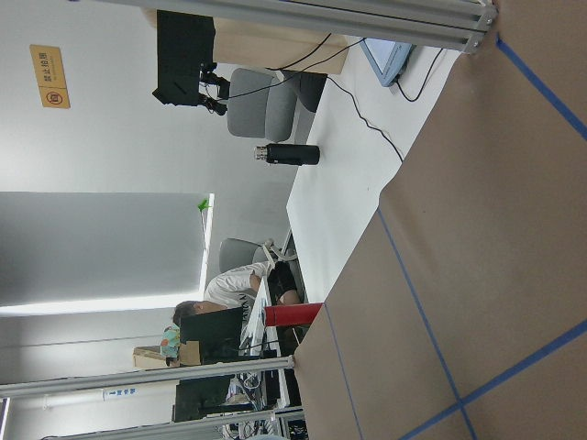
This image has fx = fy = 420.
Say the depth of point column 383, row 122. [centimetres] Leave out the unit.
106.9

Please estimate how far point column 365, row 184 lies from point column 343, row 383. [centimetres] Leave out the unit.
52.2

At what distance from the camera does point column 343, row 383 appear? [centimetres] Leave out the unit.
106.4

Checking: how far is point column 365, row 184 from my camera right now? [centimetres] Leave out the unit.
116.4

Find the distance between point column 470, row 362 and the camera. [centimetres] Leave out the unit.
62.4

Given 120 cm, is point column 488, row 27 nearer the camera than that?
Yes

